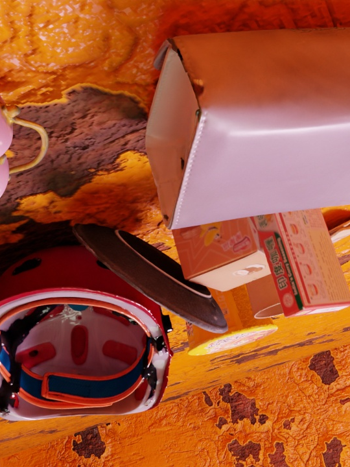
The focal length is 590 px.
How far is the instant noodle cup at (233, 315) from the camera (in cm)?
89.4
